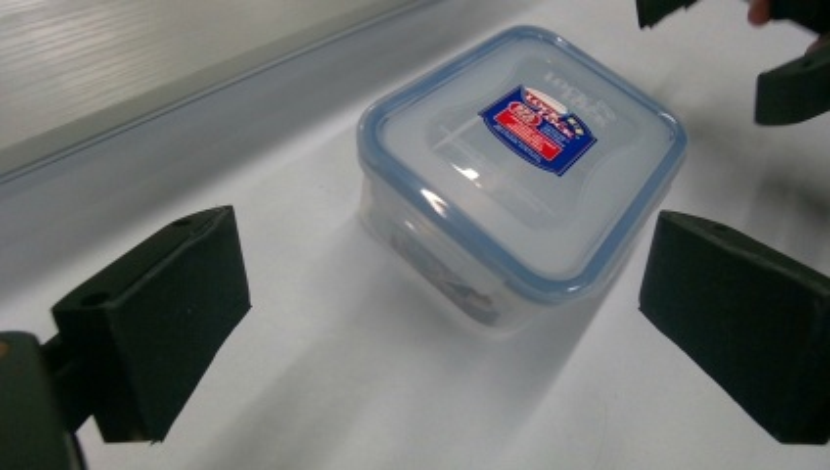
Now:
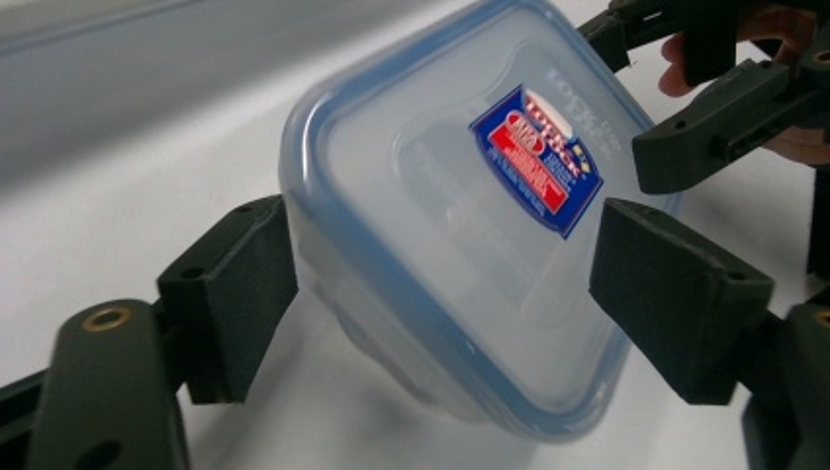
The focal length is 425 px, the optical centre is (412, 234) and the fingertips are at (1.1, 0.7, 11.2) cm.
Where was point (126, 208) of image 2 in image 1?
[262, 190]
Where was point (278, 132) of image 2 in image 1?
[354, 133]
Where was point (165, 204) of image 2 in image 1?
[286, 186]
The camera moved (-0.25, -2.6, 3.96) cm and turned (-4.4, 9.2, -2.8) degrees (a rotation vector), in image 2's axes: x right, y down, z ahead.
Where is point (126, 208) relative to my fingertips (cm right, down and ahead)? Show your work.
Match in image 1: (262, 190)
Lens distortion: small
Without the rotation = (262, 190) rotated by (4.4, -9.2, 2.8) degrees = (181, 142)
Disparity in y = 142 - 208 = -66 px
Pixels from centre = 142 - 234 = -92 px
Depth = (focal length × move down - pixels from centre × move ahead) / disparity = (425 × (-2.6) - (-92) × 3.96) / (-66) = (-1105 - (-364.32)) / (-66) = -740.68 / (-66) = 11.2 cm
Right of the camera = (x - centre x) × depth / focal length = (126 - 412) × 11.2 / 425 = -7.5 cm
Down from the camera = (y - centre y) × depth / focal length = (208 - 234) × 11.2 / 425 = -0.7 cm
Offset = (right, down, depth) - fingertips = (-7.5, -0.7, 11.2) - (1.1, 0.7, 11.2) = (-8.6, -1.4, 0.0) cm
If I closed now, would that point be between the fingertips? no
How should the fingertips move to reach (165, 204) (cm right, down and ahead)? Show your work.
Match in image 1: (286, 186)
Lens distortion: small
Without the rotation = (286, 186) rotated by (4.4, -9.2, 2.8) degrees = (209, 140)
Disparity in y = 140 - 204 = -64 px
Pixels from centre = 140 - 234 = -94 px
Depth = (focal length × move down - pixels from centre × move ahead) / disparity = (425 × (-2.6) - (-94) × 3.96) / (-64) = (-1105 - (-372.24)) / (-64) = -732.76 / (-64) = 11.4 cm
Right of the camera = (x - centre x) × depth / focal length = (165 - 412) × 11.4 / 425 = -6.6 cm
Down from the camera = (y - centre y) × depth / focal length = (204 - 234) × 11.4 / 425 = -0.8 cm
Offset = (right, down, depth) - fingertips = (-6.6, -0.8, 11.4) - (1.1, 0.7, 11.2) = (-7.7, -1.5, 0.2) cm
If I closed now, would that point be between the fingertips? no
